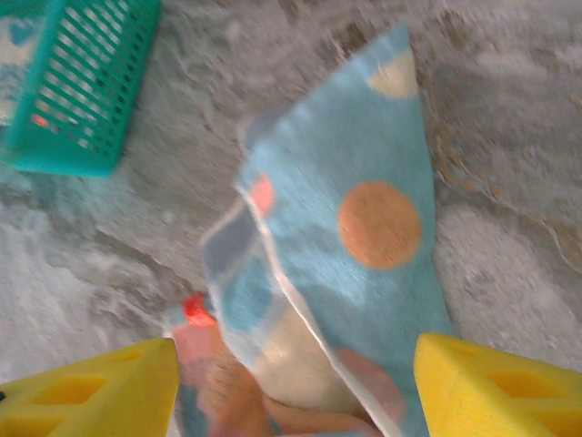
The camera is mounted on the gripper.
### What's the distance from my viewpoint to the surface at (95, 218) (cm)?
33.3 cm

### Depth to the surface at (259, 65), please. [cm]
28.9 cm

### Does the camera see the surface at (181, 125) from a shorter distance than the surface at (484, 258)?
no

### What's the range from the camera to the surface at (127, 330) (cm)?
28.8 cm

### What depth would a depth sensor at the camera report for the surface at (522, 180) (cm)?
19.4 cm

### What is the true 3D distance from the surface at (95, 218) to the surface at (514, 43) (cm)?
35.8 cm

